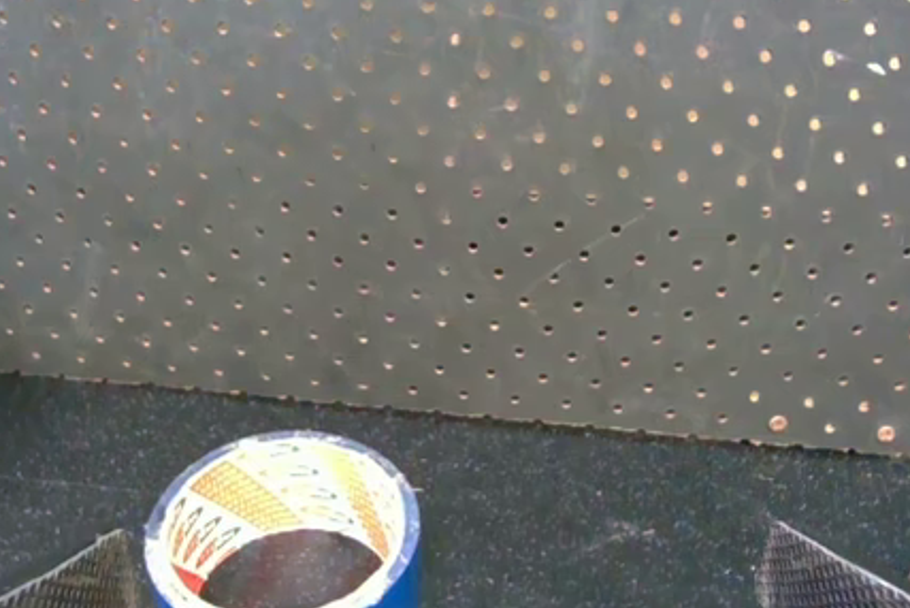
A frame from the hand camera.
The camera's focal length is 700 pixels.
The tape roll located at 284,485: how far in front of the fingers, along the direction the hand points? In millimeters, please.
around 140 mm

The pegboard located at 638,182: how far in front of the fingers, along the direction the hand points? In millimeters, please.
around 225 mm

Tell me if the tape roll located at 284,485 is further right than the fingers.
no

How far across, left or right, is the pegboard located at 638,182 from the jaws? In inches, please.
3.1 in right

